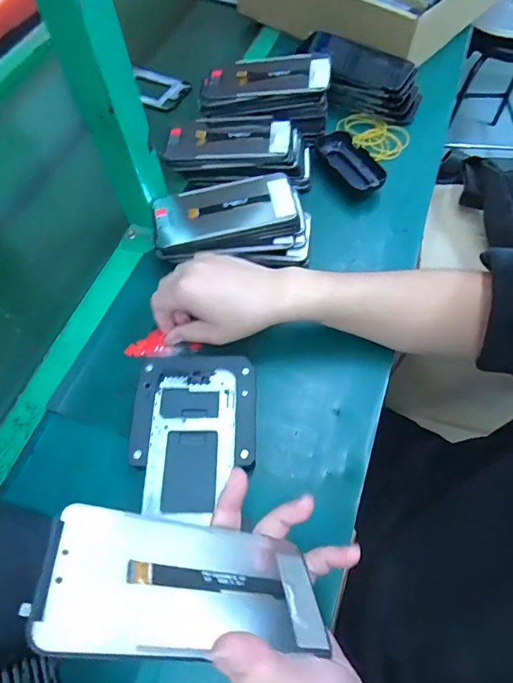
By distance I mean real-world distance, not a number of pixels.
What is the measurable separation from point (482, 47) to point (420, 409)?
1221mm

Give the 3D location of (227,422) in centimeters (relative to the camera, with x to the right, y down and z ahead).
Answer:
(-2.6, 7.3, 37.1)

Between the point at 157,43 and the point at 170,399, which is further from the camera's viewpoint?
the point at 157,43

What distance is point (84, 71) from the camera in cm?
34.4

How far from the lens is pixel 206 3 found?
2.640 feet

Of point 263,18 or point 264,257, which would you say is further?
point 263,18

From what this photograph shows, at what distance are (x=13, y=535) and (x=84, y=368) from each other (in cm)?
18.3

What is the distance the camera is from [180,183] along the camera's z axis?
0.529m

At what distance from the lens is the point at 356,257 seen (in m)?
0.490

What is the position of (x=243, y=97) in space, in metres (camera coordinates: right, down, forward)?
(-0.017, -0.305, 0.512)

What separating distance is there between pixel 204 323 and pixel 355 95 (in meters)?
0.429

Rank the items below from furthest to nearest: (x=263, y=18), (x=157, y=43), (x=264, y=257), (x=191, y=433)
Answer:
(x=157, y=43)
(x=263, y=18)
(x=264, y=257)
(x=191, y=433)

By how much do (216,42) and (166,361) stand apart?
2.462ft

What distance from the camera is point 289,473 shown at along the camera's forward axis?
36.9 cm

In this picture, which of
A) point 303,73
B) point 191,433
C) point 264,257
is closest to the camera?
point 191,433

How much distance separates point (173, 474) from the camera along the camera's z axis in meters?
0.353

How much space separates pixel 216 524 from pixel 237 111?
0.490m

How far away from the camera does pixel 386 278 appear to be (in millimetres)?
395

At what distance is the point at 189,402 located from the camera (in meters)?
0.385

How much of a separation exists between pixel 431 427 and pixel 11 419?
651 mm

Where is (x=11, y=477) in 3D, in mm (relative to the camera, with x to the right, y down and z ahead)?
(-225, 125, 376)

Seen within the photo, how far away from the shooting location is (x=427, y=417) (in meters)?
0.741

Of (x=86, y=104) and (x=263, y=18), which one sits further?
(x=263, y=18)
